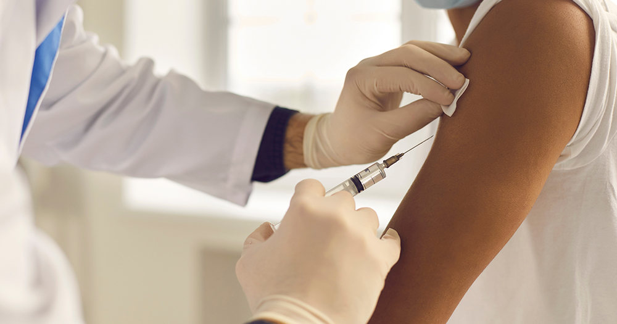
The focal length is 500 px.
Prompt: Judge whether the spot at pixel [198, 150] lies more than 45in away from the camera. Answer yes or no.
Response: No.

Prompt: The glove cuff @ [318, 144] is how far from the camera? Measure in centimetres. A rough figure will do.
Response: 51cm.

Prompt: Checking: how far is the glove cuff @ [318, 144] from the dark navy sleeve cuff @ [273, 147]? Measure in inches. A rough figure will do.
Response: 2in.

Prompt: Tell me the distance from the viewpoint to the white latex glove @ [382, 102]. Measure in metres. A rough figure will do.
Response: 0.45m.

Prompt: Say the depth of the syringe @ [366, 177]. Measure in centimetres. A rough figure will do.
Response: 35cm.

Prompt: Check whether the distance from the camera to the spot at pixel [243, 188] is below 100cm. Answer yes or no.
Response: Yes.

